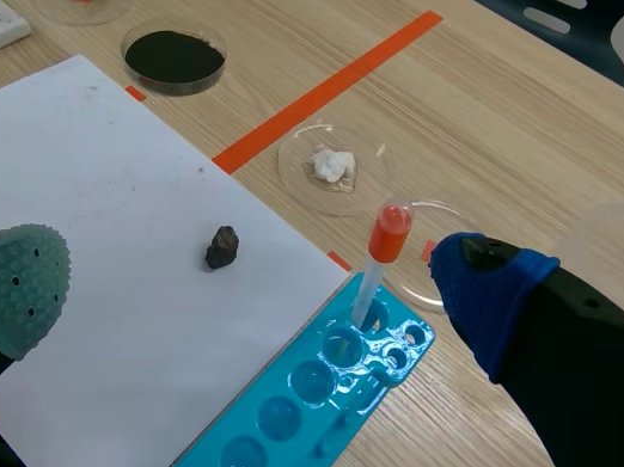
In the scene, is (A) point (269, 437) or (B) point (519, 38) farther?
(B) point (519, 38)

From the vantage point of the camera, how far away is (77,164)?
0.339 meters

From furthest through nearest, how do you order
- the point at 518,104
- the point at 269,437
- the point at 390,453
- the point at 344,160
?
the point at 518,104
the point at 344,160
the point at 390,453
the point at 269,437

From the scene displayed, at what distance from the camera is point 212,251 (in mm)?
309

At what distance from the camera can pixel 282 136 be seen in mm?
390

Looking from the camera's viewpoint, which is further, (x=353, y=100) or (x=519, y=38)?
(x=519, y=38)

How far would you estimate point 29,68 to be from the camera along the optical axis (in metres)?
0.377

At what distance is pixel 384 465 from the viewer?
275 millimetres

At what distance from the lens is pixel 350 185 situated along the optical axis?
376 mm

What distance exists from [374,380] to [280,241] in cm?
11.7

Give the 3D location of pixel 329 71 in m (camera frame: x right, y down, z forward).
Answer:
(0.016, -0.153, 0.442)

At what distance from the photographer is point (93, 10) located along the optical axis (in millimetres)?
427

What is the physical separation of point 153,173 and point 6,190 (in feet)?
0.331

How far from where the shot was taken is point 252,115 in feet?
1.299

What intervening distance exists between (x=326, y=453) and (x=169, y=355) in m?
0.110

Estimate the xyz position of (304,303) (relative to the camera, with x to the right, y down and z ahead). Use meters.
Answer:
(-0.006, 0.048, 0.318)

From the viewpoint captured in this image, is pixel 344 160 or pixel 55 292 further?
pixel 344 160

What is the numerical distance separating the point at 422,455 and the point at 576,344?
0.237m

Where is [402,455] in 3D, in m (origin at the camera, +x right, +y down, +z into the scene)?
(0.054, 0.133, 0.279)

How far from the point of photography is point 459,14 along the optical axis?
1.734 ft

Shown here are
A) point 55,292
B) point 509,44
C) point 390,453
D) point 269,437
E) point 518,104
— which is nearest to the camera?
point 55,292

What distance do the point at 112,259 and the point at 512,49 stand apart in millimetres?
460

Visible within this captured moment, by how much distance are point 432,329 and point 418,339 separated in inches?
0.49
